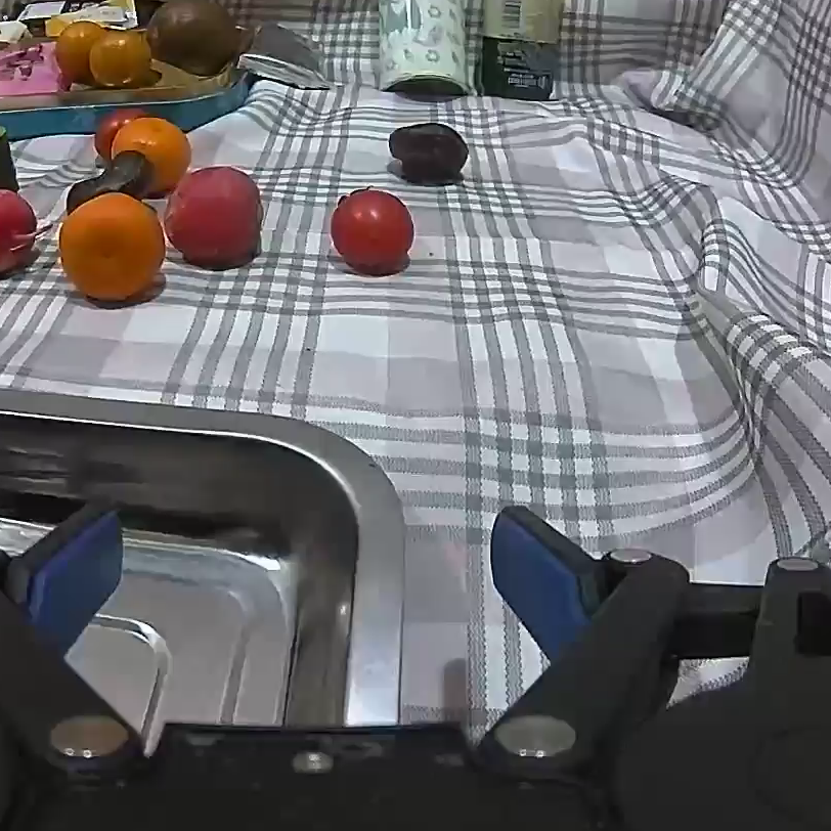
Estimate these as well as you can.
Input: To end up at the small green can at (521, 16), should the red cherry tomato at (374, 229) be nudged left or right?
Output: right
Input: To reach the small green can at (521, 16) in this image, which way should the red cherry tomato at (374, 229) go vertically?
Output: up
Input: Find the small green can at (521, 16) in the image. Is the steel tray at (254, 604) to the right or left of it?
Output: left
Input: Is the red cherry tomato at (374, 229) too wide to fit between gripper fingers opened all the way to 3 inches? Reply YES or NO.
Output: NO
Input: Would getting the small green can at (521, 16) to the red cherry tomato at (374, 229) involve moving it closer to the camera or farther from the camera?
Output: closer
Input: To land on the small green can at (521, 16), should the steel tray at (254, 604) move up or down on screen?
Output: up
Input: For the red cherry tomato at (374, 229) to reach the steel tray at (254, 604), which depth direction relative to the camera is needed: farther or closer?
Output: closer
